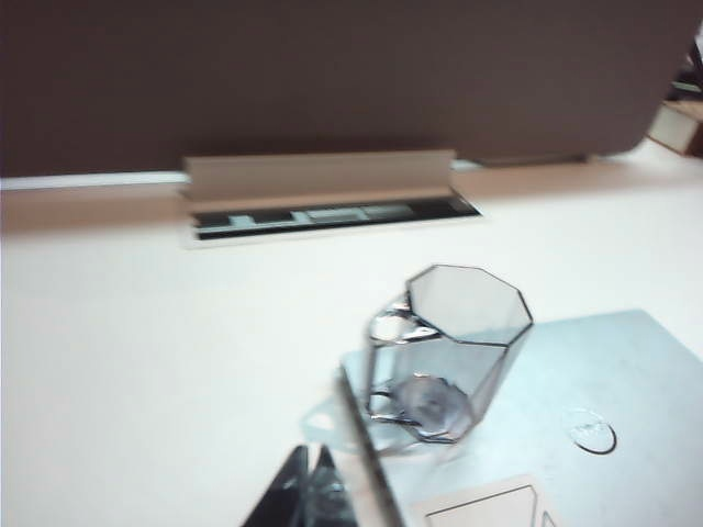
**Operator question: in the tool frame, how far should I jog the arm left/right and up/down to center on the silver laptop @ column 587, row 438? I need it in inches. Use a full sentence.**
In the tool frame, pointing the fingers straight at the silver laptop @ column 587, row 438 calls for a shift of 6.8 in to the right and 8.3 in down.

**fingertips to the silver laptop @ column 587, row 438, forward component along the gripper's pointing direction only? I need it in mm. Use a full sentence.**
The forward distance from the fingertips along the gripper's pointing direction to the silver laptop @ column 587, row 438 is 196 mm.

